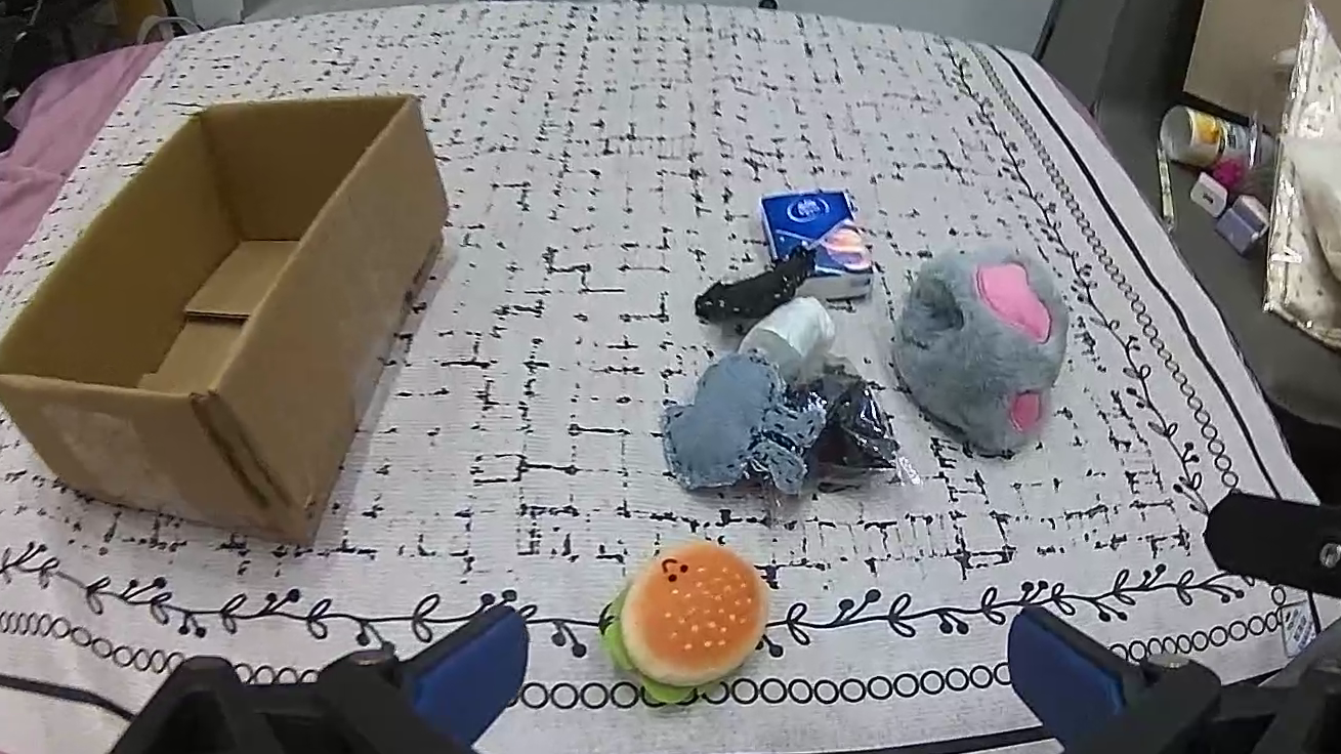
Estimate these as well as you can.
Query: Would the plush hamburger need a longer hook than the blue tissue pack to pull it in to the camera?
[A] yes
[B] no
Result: [B]
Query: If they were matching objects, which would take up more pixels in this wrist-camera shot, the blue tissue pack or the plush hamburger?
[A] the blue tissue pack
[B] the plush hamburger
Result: [B]
